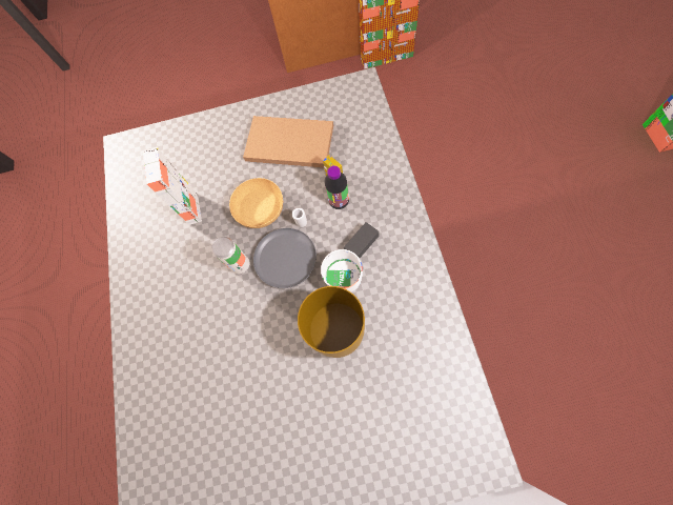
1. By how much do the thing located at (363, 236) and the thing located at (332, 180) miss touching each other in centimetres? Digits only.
8.1
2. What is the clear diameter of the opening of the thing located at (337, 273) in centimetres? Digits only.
9.4
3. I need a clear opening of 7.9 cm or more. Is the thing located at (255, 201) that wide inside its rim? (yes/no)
yes
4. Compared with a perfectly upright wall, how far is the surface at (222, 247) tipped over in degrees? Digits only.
90
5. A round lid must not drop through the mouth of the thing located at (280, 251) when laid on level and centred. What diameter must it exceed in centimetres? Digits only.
16.1
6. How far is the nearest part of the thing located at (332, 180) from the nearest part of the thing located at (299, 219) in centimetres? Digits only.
7.4
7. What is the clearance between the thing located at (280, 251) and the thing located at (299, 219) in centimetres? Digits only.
1.4
